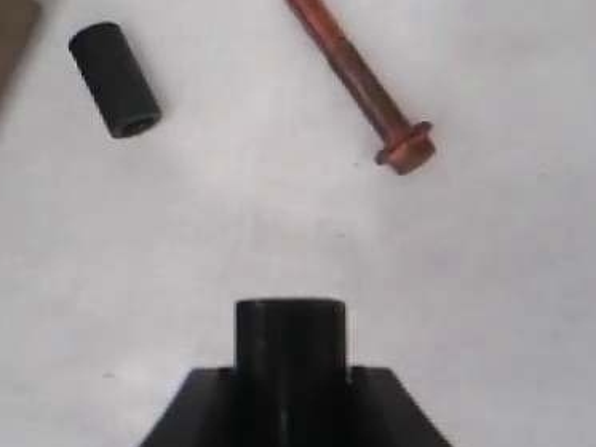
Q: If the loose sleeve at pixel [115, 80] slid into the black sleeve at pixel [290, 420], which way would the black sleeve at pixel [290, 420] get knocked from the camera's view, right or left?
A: Right
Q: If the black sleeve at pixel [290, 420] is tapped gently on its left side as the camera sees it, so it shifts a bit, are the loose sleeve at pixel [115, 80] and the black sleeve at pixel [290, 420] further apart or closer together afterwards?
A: Further apart
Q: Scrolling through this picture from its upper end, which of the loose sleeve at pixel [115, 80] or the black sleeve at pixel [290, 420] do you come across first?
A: The loose sleeve
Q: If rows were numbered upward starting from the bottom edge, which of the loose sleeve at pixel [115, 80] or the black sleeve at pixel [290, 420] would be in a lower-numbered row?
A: The black sleeve
